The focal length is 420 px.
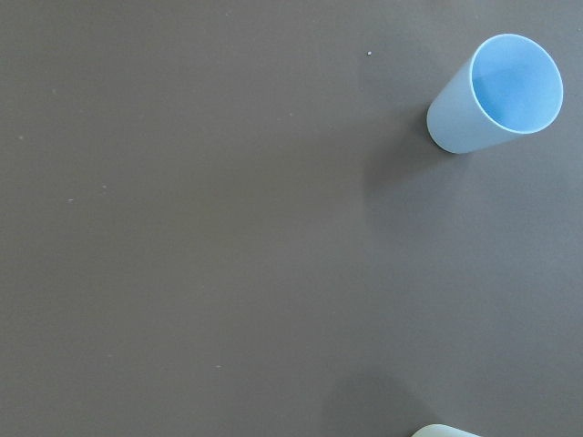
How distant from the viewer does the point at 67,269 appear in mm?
305

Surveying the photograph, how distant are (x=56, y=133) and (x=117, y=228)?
0.281 feet

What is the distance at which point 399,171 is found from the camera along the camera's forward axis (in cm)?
36.6

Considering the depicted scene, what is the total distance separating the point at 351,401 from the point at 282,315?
3.34 inches

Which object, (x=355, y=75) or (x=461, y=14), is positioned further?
(x=461, y=14)

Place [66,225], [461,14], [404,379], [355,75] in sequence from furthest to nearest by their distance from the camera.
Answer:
1. [461,14]
2. [355,75]
3. [404,379]
4. [66,225]

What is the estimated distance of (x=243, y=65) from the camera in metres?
0.354

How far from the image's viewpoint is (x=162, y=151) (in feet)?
1.086

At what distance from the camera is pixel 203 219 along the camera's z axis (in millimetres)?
329

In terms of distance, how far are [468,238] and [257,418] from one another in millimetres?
228

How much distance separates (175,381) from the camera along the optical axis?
12.10 inches

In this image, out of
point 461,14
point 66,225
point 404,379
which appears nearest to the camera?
point 66,225

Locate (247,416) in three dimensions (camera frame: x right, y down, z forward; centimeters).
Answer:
(-3.3, 14.4, 31.3)

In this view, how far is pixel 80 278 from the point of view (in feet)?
1.005

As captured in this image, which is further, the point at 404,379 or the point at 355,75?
the point at 355,75

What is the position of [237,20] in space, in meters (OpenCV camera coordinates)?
(-0.046, -0.170, 0.359)

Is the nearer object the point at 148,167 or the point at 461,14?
the point at 148,167

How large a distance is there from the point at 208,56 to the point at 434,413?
34.4 cm

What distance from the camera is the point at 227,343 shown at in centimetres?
31.8

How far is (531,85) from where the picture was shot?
0.331m

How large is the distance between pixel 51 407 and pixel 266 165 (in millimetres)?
233

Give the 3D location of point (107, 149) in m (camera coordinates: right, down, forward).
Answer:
(-0.140, -0.054, 0.323)

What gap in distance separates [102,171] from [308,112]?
17.1cm
